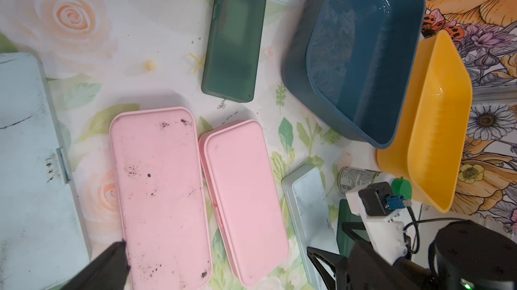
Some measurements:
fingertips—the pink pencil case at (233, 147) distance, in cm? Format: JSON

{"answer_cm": 19.0}

